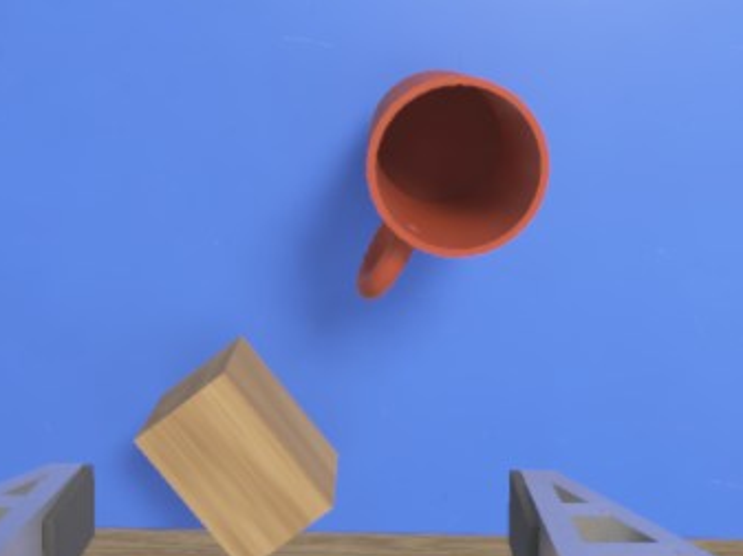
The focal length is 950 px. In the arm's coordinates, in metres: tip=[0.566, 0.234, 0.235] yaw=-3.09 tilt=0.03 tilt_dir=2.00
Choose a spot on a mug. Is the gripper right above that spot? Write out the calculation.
Mug: at (448, 173)
Spot straight below the gripper: (352, 177)
Gap right in the picture ~ 0.046 m
Gap up in the picture ~ 0.004 m
Picture right, in the arm's axes = (cos(yaw), sin(yaw)) = (cos(-3.09), sin(-3.09)) = (-0.999, -0.052)
Picture up, in the arm's axes = (-sin(yaw), cos(yaw)) = (0.052, -0.999)
Move = gap right * picture right + gap up * picture up = 0.046 * (-0.999, -0.052) + 0.004 * (0.052, -0.999) = (-0.046, -0.006) m
Goal = tip + move = (0.566, 0.234) + (-0.046, -0.006) = (0.520, 0.228) m
Length of the move = sqrt((-0.046)**2 + (-0.006)**2) = 0.046 m
Lined up (within 0.02 m)? 0.046 >= 0.02, so no
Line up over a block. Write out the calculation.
Block: at (241, 453)
Spot straight below the gripper: (352, 177)
Gap right in the picture ~ -0.046 m
Gap up in the picture ~ -0.116 m
Picture right, in the arm's axes = (cos(yaw), sin(yaw)) = (cos(-3.09), sin(-3.09)) = (-0.999, -0.052)
Picture up, in the arm's axes = (-sin(yaw), cos(yaw)) = (0.052, -0.999)
Move = gap right * picture right + gap up * picture up = -0.046 * (-0.999, -0.052) + (-0.116) * (0.052, -0.999) = (0.040, 0.118) m
Goal = tip + move = (0.566, 0.234) + (0.040, 0.118) = (0.606, 0.352) m
Length of the move = sqrt(0.040**2 + 0.118**2) = 0.125 m
Already lined up (within 0.02 m)? 0.125 >= 0.02, so no
